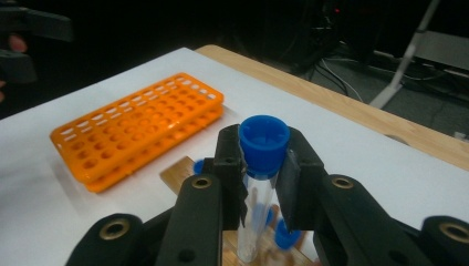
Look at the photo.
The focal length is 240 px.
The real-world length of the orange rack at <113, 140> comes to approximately 23.8 cm.
